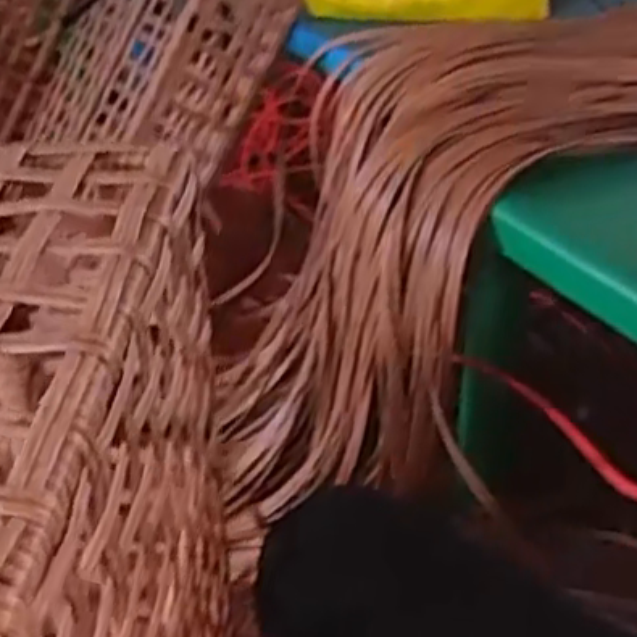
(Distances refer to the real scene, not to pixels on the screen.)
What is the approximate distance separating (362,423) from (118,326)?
605 millimetres

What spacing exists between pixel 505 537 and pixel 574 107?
45.7cm

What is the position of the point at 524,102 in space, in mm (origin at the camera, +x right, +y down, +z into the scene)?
(190, -199, 874)

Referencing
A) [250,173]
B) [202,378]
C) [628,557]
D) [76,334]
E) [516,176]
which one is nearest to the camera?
[76,334]

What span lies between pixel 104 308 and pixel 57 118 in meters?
1.358

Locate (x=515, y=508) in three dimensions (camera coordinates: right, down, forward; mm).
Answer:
(216, 208, 1058)

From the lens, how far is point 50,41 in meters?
1.652

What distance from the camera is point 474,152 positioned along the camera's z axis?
33.03 inches

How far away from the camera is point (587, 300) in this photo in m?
0.706

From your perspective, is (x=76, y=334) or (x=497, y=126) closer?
(x=76, y=334)

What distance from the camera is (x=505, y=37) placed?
38.40 inches

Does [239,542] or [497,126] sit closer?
[497,126]

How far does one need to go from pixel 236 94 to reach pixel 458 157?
41.7 centimetres

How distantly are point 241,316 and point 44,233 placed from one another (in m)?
1.031

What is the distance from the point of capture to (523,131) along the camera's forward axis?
847 millimetres

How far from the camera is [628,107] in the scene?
88.2cm

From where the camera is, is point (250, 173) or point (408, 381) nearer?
point (408, 381)

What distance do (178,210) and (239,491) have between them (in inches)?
27.70

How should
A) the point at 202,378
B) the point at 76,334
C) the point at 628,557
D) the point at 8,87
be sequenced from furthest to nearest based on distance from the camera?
the point at 8,87
the point at 628,557
the point at 202,378
the point at 76,334

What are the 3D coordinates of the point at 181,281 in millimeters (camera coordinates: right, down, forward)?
(-73, -20, 518)

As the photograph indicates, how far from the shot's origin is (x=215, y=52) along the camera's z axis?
116.7cm

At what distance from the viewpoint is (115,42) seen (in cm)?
156.4

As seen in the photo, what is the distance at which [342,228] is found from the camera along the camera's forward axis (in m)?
0.974
